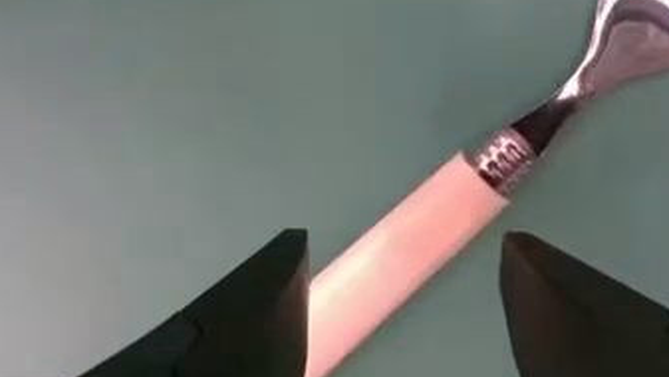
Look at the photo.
Depth of pixel (507, 262) from the viewer in millimeters? Just the number.
103
If I'm looking through this camera, how far away is pixel (376, 104) in millimeters? Just the number.
111
How far away does pixel (606, 100) sit from the point where this was shot in millimeters? Just the number.
104
Give me the depth of pixel (147, 131). (Unit: millimeters) Just the number.
120
What's the straight distance from pixel (185, 70) over to pixel (376, 104) in millimeters? Just the number.
35
